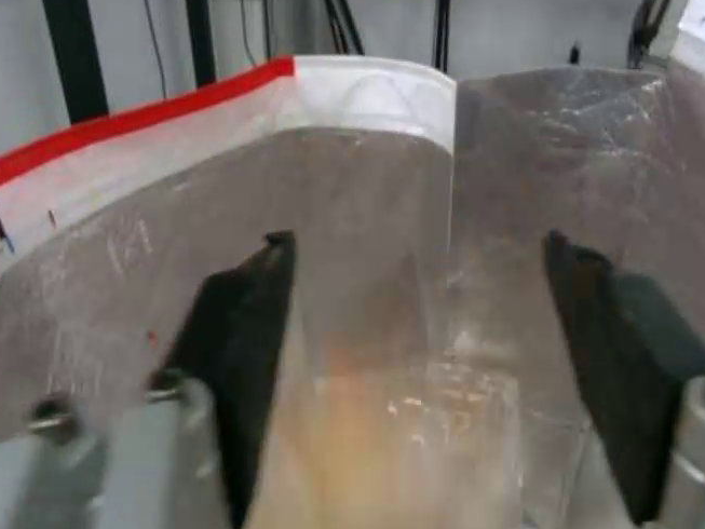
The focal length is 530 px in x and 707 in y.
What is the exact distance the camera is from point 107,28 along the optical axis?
0.946m

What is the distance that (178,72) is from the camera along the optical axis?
1.227 m

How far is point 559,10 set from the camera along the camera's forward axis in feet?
8.810

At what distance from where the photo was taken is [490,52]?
2795 mm

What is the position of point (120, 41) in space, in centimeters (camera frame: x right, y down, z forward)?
(-42.0, -30.5, 98.7)

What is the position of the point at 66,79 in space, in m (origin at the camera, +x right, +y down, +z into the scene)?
(-0.388, -0.190, 0.743)

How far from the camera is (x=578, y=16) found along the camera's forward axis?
2694 millimetres

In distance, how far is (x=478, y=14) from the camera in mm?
2722

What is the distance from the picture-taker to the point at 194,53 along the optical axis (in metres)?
1.247

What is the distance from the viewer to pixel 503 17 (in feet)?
8.921

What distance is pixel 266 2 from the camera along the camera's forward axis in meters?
1.657
